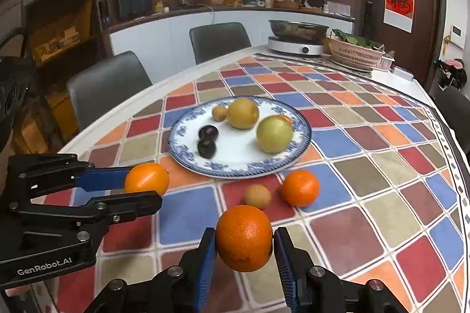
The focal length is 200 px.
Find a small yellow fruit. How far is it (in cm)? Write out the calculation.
Position in the image: (258, 196)
Endpoints: (245, 191), (270, 200)
Size in the image = √((270 − 245)² + (200 − 191)²) = 27 px
Actual size ≈ 2.8 cm
Distance from the camera = focal length × actual size ÷ size in the image = 200 × 2.8 ÷ 27 = 20.7 cm
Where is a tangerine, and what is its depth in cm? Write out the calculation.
Position in the image: (243, 238)
Endpoints: (216, 238), (272, 238)
Size in the image = 272 − 216 = 56 px
Actual size ≈ 3.2 cm
Distance from the camera = focal length × actual size ÷ size in the image = 200 × 3.2 ÷ 56 = 11.4 cm
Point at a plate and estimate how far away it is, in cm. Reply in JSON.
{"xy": [238, 159], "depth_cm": 26.6}
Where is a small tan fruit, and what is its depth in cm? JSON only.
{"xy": [219, 111], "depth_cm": 32.6}
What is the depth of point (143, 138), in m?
0.322
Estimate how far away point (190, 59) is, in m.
1.132
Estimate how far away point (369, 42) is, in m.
0.606
